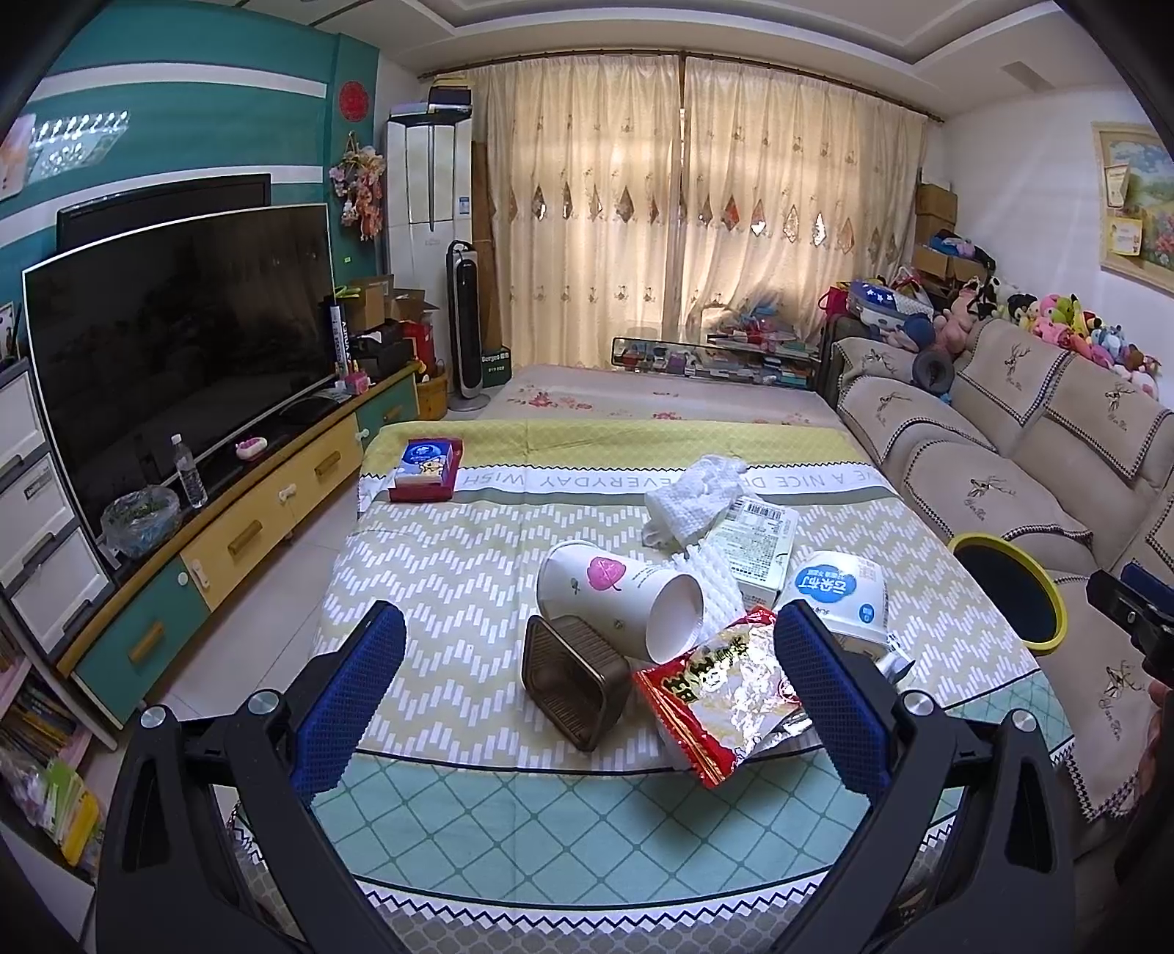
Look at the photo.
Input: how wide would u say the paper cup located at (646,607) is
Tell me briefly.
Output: Around 0.049 m across.
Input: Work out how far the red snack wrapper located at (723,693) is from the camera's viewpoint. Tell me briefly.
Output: 0.212 m or so.
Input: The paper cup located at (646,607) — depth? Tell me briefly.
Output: Maybe 0.232 m.
